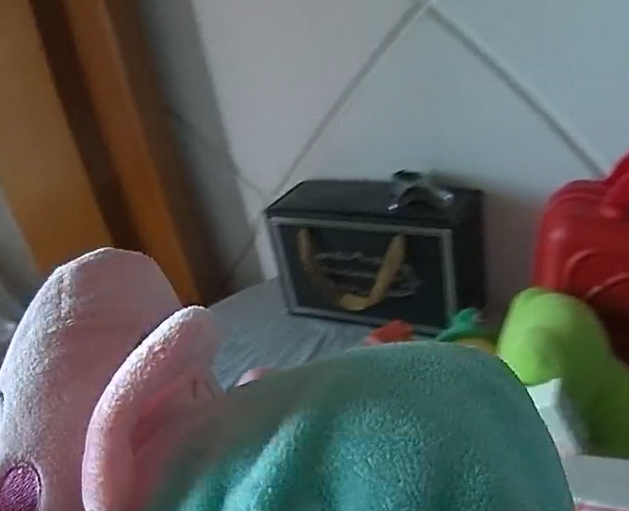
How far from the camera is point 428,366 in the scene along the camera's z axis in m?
0.087

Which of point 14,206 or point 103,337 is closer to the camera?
point 103,337

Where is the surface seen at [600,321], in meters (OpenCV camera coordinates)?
(0.289, 0.054, 0.540)

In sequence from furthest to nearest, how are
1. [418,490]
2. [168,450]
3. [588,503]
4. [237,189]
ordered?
[237,189]
[588,503]
[168,450]
[418,490]

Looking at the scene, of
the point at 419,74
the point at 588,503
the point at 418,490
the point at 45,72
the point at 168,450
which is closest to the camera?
the point at 418,490

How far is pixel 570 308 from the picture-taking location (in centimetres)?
48.8

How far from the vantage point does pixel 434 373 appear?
8.5 centimetres

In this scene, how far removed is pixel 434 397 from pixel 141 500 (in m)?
0.050

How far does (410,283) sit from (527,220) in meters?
0.178

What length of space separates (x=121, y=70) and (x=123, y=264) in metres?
0.736

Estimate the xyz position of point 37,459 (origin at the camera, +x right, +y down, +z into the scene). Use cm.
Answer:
(-5.9, 3.9, 10.8)

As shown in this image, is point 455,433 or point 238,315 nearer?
point 455,433

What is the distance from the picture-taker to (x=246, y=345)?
829 millimetres

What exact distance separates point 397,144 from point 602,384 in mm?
425

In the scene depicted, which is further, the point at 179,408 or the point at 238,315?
the point at 238,315

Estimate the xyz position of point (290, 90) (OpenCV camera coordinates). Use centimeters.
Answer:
(-3.4, -23.9, 80.9)

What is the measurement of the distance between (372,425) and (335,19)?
0.731 meters

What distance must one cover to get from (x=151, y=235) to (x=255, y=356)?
0.957 ft

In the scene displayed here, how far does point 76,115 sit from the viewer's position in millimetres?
845

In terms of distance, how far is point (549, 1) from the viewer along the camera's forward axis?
582 mm

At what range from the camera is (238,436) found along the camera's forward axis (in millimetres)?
84

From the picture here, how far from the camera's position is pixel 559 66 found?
2.014ft

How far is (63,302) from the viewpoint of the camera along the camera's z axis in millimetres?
136
